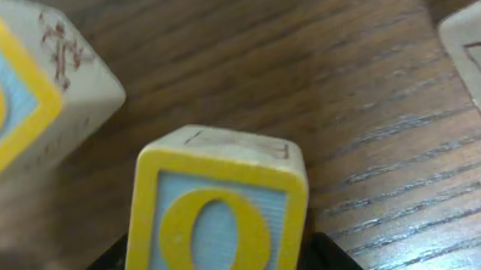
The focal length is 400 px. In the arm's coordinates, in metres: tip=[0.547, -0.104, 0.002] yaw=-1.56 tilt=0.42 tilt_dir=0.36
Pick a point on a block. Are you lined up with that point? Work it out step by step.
Block: at (219, 204)
Spot straight below the gripper: (217, 255)
Offset right in the picture ~ 0.004 m
Offset up in the picture ~ 0.020 m
Picture right, in the arm's axes = (cos(yaw), sin(yaw)) = (cos(-1.56), sin(-1.56)) = (0.011, -1.000)
Picture up, in the arm's axes = (-sin(yaw), cos(yaw)) = (1.000, 0.011)
Move = offset right * picture right + offset up * picture up = 0.004 * (0.011, -1.000) + 0.020 * (1.000, 0.011) = (0.020, -0.004) m
Target = tip + move = (0.547, -0.104) + (0.020, -0.004) = (0.567, -0.108) m
Length of the move = sqrt(0.020**2 + (-0.004)**2) = 0.02040 m
Lined up (within 0.02 m)? 0.02040 >= 0.02, so no
